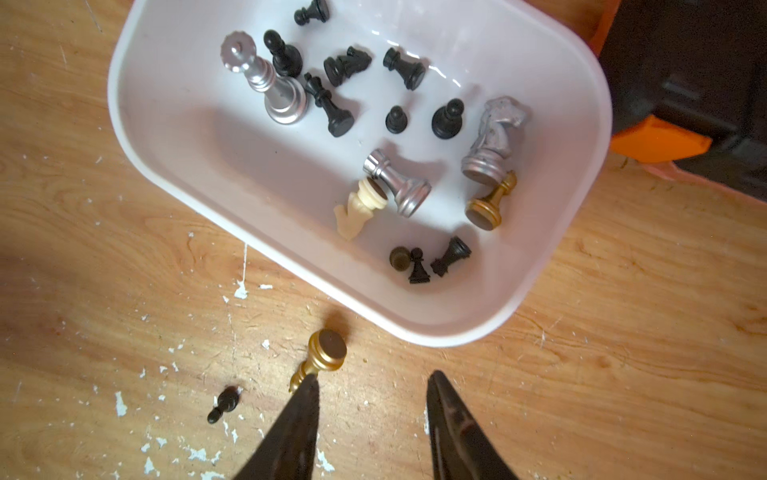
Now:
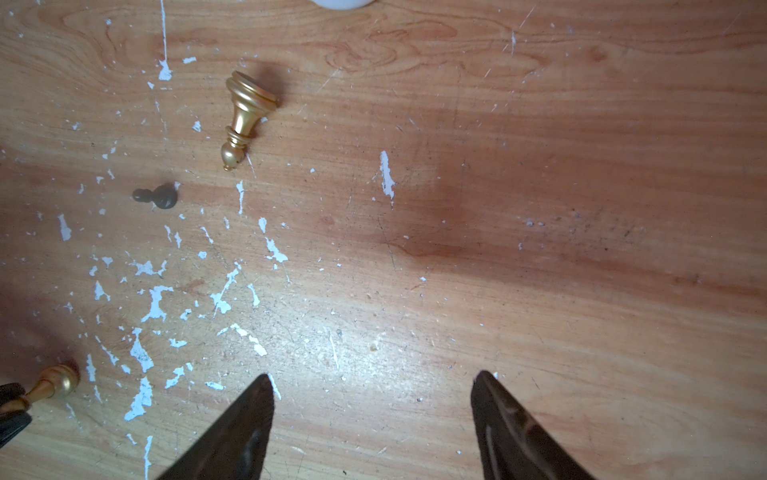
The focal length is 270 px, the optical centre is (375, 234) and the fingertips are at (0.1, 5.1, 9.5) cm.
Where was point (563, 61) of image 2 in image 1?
[578, 361]
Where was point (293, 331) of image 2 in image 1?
out of view
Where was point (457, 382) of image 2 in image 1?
out of view
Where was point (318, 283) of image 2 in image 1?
out of view
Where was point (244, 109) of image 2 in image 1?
[320, 368]
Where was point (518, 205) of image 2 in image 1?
[530, 461]
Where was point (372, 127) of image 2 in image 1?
[421, 378]
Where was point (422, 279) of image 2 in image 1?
out of view
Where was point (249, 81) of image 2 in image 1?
[324, 351]
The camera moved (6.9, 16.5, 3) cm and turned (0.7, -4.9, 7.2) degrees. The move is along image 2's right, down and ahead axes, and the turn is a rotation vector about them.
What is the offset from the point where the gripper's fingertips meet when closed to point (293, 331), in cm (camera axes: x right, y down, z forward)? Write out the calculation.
Match in image 1: out of view, so can't triangulate
Depth by eye ≈ 18.8 cm
Right of the camera ≈ -5.7 cm
Down from the camera ≈ 6.3 cm
From the fingertips = (right, down, depth) - fingertips = (-5.7, 6.3, 18.8) - (0.1, 5.1, 9.5) = (-5.8, 1.2, 9.3) cm
Between the fingers? no
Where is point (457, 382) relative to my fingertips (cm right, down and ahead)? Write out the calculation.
Match in image 1: out of view, so can't triangulate
Depth by eye ≈ 17.4 cm
Right of the camera ≈ 5.3 cm
Down from the camera ≈ 8.9 cm
From the fingertips = (right, down, depth) - fingertips = (5.3, 8.9, 17.4) - (0.1, 5.1, 9.5) = (5.2, 3.8, 7.9) cm
Between the fingers? no
